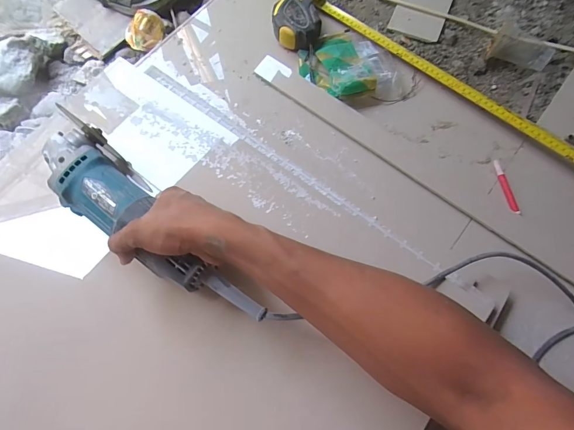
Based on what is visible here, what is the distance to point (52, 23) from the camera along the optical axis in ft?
2.620

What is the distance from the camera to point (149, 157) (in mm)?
471

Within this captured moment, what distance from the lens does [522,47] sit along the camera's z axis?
68.8cm

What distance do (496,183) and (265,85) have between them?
1.319 feet

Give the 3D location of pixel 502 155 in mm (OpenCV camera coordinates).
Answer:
(342, -94, 573)

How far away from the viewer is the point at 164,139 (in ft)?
1.595

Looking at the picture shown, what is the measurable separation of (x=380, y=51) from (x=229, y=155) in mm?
357

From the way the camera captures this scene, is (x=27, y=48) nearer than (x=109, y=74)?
No

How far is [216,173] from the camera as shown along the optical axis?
0.469m

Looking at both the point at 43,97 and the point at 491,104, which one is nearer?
the point at 491,104

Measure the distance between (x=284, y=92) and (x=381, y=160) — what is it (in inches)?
7.91

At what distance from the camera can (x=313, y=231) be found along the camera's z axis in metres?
0.436

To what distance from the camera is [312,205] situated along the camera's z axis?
44.7cm

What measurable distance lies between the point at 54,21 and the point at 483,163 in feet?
3.043

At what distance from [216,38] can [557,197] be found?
616 mm

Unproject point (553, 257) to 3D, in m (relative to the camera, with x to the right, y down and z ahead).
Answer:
(0.371, 0.060, 0.501)

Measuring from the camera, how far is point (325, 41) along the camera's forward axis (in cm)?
65.2

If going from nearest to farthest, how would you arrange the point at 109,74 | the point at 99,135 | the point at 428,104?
the point at 99,135, the point at 109,74, the point at 428,104

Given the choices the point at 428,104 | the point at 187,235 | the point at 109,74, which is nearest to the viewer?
the point at 187,235

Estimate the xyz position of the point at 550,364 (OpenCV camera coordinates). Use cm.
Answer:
(34.2, 19.4, 46.9)

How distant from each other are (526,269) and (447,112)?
27.7cm

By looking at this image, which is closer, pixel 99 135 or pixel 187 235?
pixel 187 235

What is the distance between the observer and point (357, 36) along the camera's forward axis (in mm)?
656
